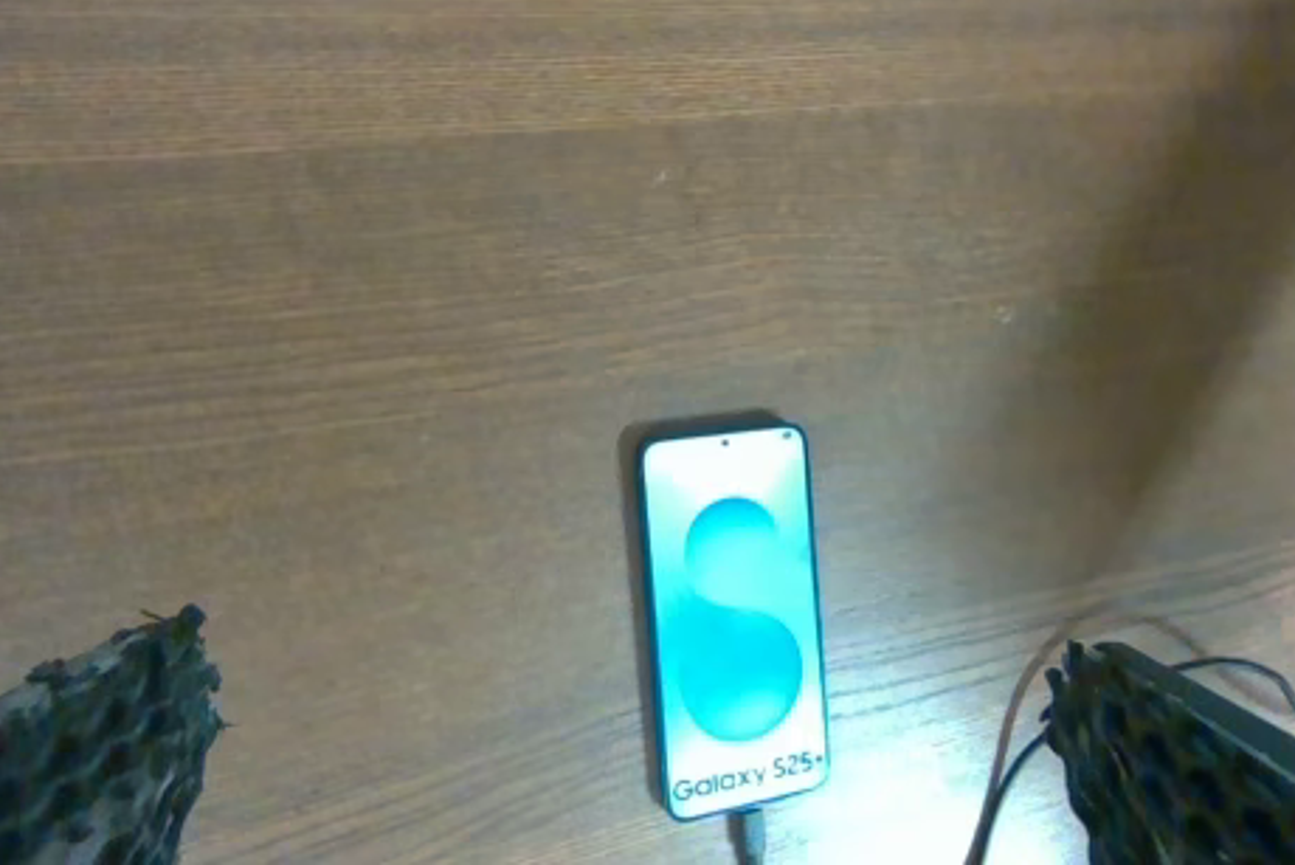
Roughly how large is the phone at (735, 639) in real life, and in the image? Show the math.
Actual span: about 15.5 cm
Edge pixels: (721, 433), (747, 804)
Apparent span = sqrt((747 - 721)^2 + (804 - 433)^2) = 372 px
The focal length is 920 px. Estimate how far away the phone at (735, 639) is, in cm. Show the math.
Depth = focal length * actual span / apparent span = 920 * 15.5 / 372 = 38.3 cm
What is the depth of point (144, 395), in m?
0.320
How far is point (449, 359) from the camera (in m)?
0.354
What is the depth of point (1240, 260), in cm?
48.7
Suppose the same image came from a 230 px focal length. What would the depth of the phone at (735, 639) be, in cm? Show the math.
Depth = focal length * actual span / apparent span = 230 * 15.5 / 372 = 9.6 cm
